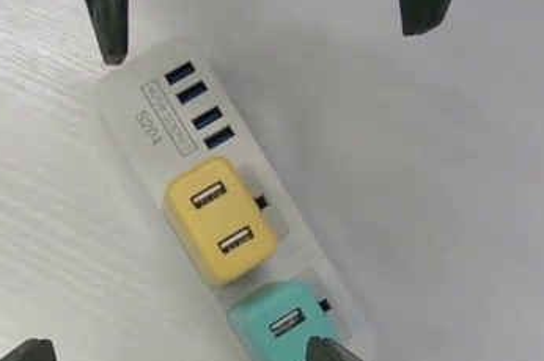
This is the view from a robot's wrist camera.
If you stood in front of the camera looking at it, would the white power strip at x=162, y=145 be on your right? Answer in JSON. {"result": "yes"}
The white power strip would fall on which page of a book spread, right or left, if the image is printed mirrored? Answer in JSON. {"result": "right"}
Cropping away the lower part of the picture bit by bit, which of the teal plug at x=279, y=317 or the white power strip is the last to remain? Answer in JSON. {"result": "the white power strip"}
